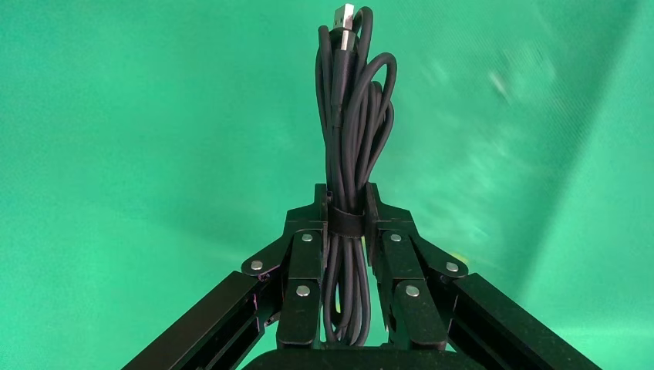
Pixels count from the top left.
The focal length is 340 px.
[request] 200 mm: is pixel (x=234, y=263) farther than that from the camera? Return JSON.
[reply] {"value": true}
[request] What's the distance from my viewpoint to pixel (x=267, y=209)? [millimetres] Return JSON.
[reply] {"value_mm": 239}
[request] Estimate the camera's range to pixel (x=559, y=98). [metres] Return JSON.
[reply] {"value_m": 0.193}
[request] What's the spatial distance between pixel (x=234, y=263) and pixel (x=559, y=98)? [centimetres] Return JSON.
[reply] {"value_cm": 24.0}
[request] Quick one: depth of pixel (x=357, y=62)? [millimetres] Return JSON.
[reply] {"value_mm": 142}
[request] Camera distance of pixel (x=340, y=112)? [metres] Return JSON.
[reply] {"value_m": 0.144}
